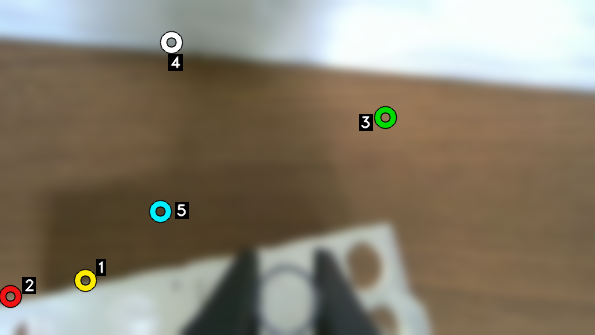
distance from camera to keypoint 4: 238 millimeters
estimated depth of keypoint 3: 261 millimeters
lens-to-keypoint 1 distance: 195 millimeters
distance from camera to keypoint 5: 213 millimeters
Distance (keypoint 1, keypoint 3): 228 millimeters
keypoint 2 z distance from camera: 189 millimeters
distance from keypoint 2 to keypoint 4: 186 millimeters
